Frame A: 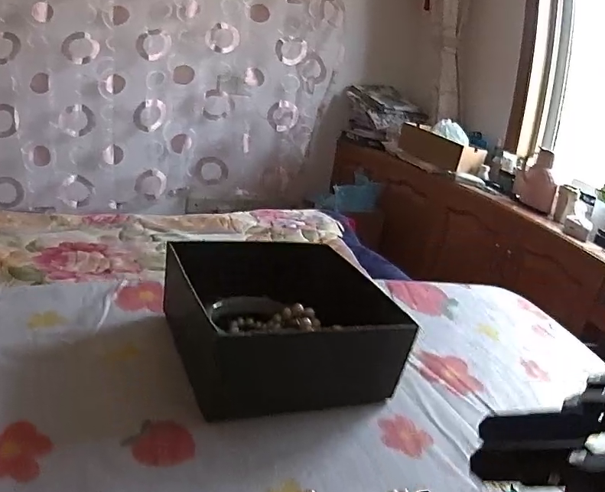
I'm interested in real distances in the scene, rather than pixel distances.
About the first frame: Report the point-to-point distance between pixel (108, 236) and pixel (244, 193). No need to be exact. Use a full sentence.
The direct distance between pixel (108, 236) and pixel (244, 193) works out to 1.1 m.

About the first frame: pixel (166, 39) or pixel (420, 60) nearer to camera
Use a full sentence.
Looking at pixel (166, 39) and pixel (420, 60), the camera sits closer to pixel (166, 39).

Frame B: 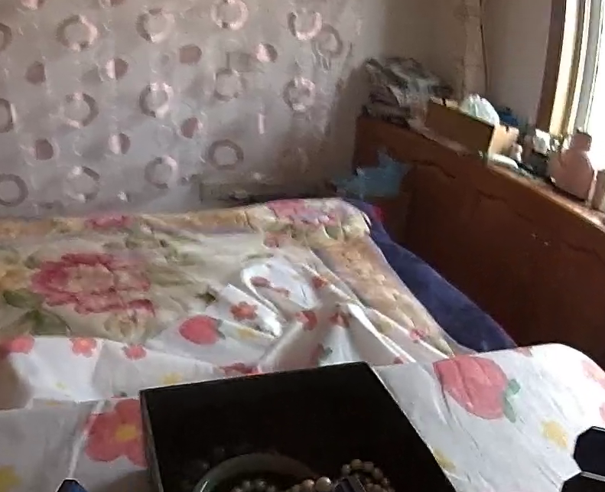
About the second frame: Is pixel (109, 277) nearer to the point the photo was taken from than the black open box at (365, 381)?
no

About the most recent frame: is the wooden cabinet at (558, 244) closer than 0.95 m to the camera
no

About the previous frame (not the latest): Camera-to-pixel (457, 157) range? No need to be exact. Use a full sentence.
The estimated depth of pixel (457, 157) from the camera is 1.8 m.

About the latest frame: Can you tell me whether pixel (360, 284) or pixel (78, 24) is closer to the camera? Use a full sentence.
Weighing pixel (360, 284) against pixel (78, 24) for camera distance, the nearer is pixel (360, 284).

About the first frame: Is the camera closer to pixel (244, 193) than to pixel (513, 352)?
no

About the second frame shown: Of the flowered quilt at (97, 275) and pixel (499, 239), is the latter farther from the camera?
yes

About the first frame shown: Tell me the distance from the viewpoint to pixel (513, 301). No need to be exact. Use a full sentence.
Pixel (513, 301) sits 0.5 m from the camera.

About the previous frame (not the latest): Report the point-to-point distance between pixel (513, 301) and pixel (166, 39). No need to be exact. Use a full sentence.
Pixel (513, 301) and pixel (166, 39) sit about 1.8 m from each other.

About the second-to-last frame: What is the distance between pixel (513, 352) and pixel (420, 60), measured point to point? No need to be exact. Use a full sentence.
The 3D distance between pixel (513, 352) and pixel (420, 60) comes to 2.2 m.

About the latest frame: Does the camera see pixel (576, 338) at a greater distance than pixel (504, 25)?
no

